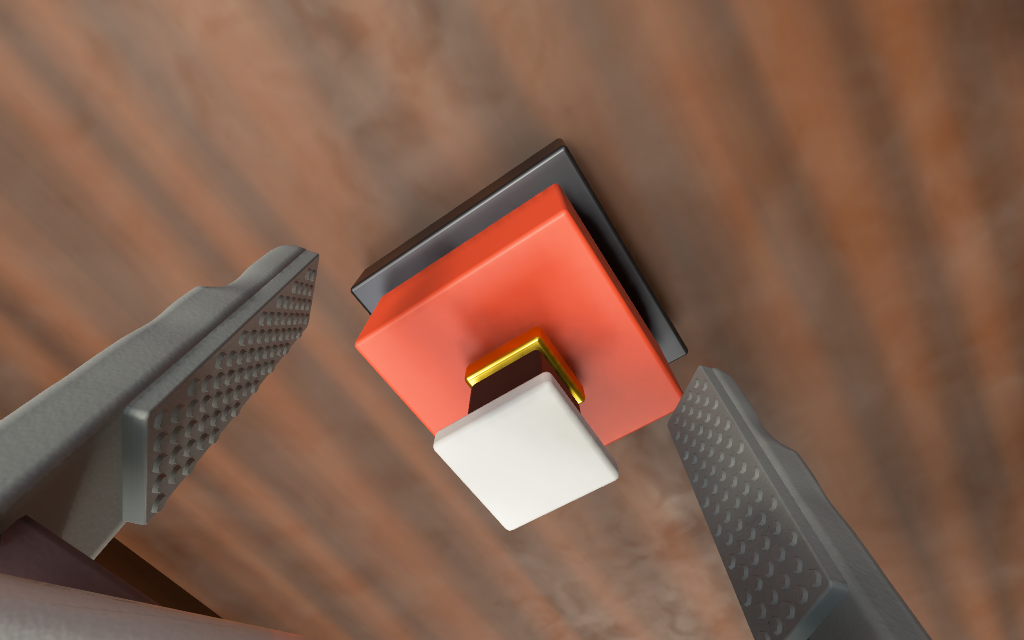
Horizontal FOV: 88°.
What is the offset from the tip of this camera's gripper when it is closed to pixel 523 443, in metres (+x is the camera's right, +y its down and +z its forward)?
(0.005, 0.028, 0.003)

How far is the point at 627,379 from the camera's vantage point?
0.644ft

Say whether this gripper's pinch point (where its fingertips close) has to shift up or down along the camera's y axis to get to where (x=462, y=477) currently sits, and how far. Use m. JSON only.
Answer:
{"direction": "down", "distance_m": 0.039}

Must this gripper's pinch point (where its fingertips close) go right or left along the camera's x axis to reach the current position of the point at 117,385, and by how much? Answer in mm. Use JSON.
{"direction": "left", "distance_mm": 53}

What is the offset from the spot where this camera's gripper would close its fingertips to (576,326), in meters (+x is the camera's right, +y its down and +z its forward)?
(0.024, -0.005, 0.041)

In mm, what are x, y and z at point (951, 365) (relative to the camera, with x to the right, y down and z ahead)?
(226, 23, 274)

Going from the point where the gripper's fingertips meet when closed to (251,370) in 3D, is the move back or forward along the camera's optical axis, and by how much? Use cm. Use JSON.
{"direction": "back", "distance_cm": 3.9}

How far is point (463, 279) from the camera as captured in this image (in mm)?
180

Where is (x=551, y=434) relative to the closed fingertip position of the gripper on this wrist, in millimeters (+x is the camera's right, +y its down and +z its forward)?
(13, 25, 2)

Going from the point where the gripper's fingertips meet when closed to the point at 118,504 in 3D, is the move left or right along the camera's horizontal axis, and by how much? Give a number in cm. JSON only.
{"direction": "left", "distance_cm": 5.6}

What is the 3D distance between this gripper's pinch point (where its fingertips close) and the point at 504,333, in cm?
4.3

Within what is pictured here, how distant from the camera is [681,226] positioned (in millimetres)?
244

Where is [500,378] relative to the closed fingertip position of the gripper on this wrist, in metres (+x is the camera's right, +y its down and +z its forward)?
(-0.002, 0.012, 0.028)

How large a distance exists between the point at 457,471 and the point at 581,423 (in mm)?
39

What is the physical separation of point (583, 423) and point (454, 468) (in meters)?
0.039

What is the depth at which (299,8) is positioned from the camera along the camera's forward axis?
208mm

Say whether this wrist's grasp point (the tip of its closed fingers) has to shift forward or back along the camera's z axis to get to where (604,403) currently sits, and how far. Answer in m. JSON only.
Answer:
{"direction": "forward", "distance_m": 0.055}

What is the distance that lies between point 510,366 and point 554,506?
4.6cm

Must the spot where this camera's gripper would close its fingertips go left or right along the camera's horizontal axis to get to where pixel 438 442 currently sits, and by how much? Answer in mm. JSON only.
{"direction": "left", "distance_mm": 19}

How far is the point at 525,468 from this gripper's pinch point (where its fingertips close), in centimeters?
3.7
